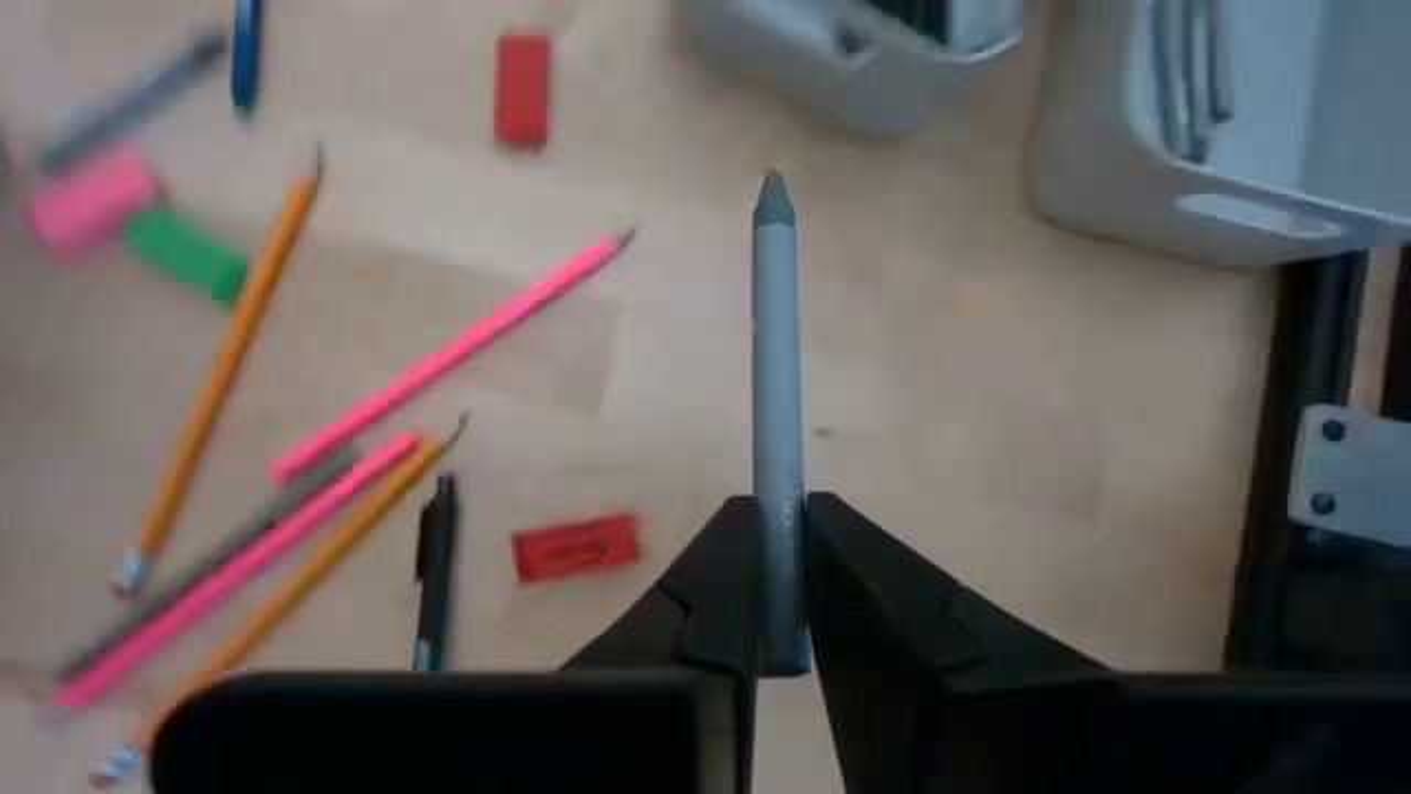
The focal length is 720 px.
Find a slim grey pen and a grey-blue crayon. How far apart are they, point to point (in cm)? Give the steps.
Slim grey pen: at (336, 464), depth: about 27.8 cm
Grey-blue crayon: at (139, 100), depth: about 28.2 cm
Gap in the image plane: about 16.6 cm
Depth gap = 28.2 - 27.8 = 0.4 cm
Total distance = sqrt(gap in the image plane^2 + depth gap^2) = sqrt(16.6^2 + 0.4^2) = 16.6 cm
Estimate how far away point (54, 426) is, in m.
0.269
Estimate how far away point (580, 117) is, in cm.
30.2
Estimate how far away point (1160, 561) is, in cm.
31.6
